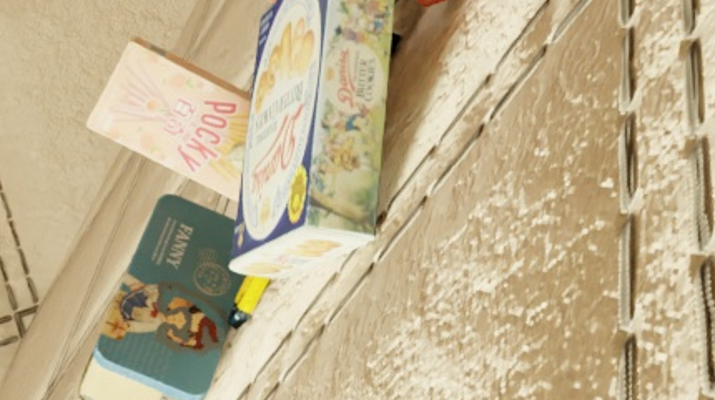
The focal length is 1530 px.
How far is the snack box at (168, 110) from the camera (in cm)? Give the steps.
Edges: (104, 86), (243, 156)
Actual size ~ 13.2 cm
Size in the image = sqrt((243 - 104)**2 + (156 - 86)**2) = 156 px
Depth = focal length * actual size / size in the image = 1530 * 13.2 / 156 = 129.5 cm
